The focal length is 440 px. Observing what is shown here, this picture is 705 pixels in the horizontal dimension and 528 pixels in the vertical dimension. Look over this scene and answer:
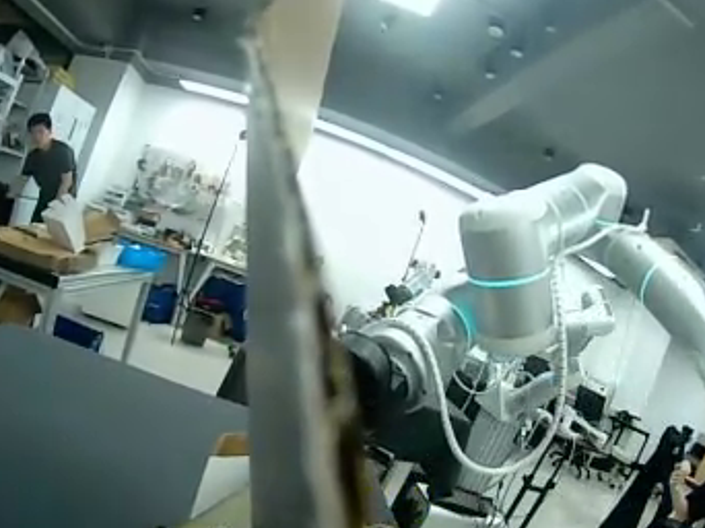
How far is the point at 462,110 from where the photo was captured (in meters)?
4.12

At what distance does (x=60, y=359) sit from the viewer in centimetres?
55.0

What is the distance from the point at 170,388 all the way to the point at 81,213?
1.09 meters

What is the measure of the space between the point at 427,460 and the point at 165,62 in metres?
4.55

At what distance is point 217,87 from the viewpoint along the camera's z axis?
4.27m

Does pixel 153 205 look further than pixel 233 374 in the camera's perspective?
Yes

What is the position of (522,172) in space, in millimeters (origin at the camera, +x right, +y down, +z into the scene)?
(2164, -1202, 5123)

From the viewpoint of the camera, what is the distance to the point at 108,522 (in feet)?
0.91

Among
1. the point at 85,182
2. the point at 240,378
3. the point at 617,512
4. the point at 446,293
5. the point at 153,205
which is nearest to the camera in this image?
the point at 446,293

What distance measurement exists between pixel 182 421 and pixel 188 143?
4596mm

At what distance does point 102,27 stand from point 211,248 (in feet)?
8.82

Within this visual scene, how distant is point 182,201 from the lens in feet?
14.73

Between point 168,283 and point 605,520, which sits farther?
point 168,283

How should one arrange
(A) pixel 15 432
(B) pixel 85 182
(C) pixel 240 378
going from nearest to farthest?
(A) pixel 15 432 < (C) pixel 240 378 < (B) pixel 85 182

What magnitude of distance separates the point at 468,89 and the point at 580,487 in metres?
4.05

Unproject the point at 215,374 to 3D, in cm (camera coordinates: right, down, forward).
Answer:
(-100.9, 81.3, 302.5)

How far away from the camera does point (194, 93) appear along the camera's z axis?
4567 millimetres

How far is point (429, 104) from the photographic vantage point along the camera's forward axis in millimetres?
4745

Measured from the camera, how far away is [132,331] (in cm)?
206.5

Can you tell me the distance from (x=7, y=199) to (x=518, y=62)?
412.4 centimetres

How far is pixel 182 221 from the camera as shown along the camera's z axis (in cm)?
447.0

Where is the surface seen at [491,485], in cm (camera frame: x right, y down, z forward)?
(70.6, 100.3, 179.7)

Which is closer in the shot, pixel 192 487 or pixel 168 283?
pixel 192 487
